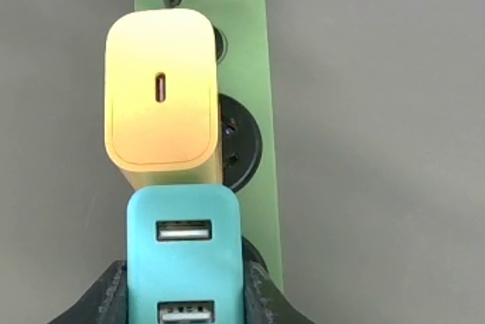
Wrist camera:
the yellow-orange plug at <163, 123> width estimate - 28 mm
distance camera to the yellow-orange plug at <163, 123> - 135 mm
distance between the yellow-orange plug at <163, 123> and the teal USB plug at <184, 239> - 29 mm
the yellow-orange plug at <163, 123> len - 45 mm
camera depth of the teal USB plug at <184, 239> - 133 mm
